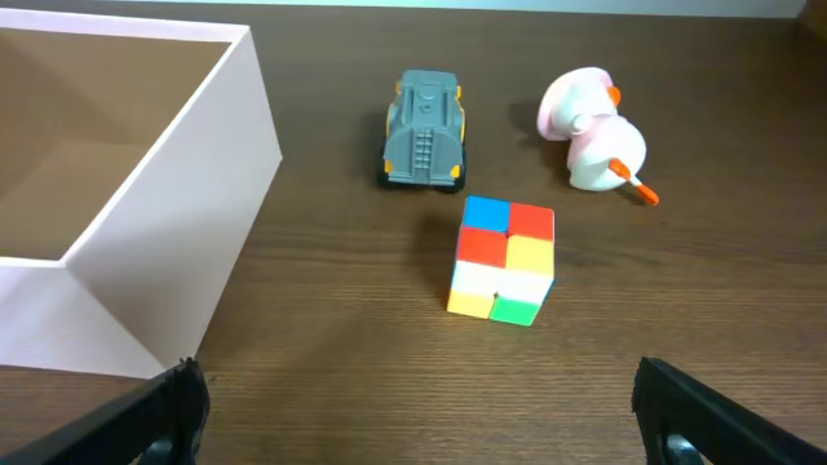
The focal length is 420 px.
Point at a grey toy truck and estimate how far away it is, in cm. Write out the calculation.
Location: (423, 160)
Opposite edges: (420, 183), (432, 72)
Size in pixels = sqrt((432 - 420)^2 + (183 - 72)^2) = 112 px
Physical size ≈ 7.9 cm
Depth = focal length * physical size / size in pixels = 420 * 7.9 / 112 = 29.6 cm
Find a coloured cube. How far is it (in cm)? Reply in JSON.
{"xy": [504, 270], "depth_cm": 20.8}
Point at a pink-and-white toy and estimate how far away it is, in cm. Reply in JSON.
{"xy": [578, 116], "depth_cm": 31.9}
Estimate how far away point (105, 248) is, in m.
0.15
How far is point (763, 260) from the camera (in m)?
0.28
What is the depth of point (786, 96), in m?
0.43
